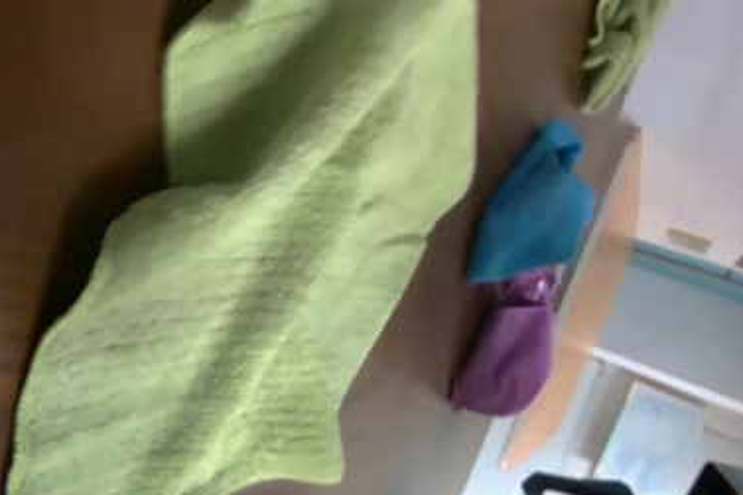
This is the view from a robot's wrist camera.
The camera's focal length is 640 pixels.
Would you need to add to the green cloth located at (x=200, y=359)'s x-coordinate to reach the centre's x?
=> Yes
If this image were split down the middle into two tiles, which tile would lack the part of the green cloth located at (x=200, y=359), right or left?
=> Right
